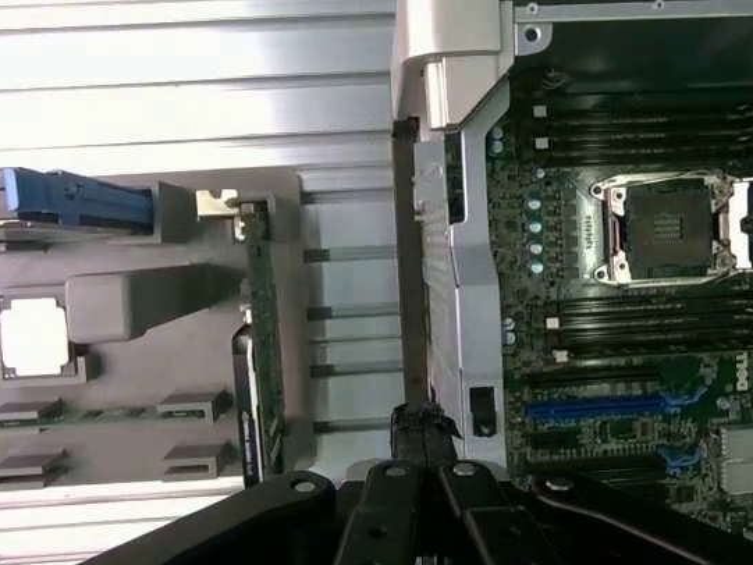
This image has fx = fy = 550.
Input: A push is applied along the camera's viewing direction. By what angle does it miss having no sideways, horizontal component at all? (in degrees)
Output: 4 degrees.
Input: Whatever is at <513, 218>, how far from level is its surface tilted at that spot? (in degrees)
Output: 1 degree.
